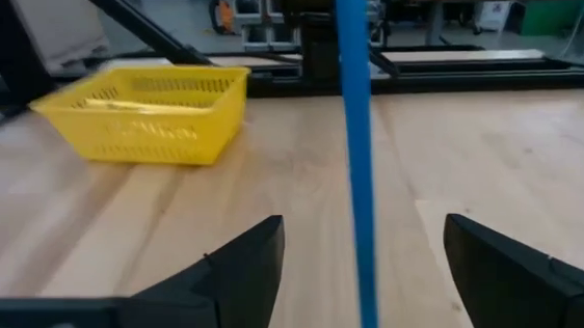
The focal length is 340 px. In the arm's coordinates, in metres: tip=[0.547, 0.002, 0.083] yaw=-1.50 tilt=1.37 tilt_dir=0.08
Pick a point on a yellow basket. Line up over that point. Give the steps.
Yellow basket: at (148, 111)
Going straight down, the gripper lands: below the picture
Error right in the picture ≈ -0.158 m
Error up in the picture ≈ 0.166 m
Picture right, in the arm's axes = (cos(yaw), sin(yaw)) = (cos(-1.50), sin(-1.50)) = (0.071, -0.997)
Picture up, in the arm's axes = (-sin(yaw), cos(yaw)) = (0.997, 0.071)
Move = error right × picture right + error up × picture up = -0.158 × (0.071, -0.997) + 0.166 × (0.997, 0.071) = (0.154, 0.169) m
Goal = tip + move = (0.547, 0.002) + (0.154, 0.169) = (0.701, 0.171) m
Length of the move = √(0.154² + 0.169²) = 0.229 m
Lined up to begin with (within 0.02 m)? 0.229 ≥ 0.02, so no
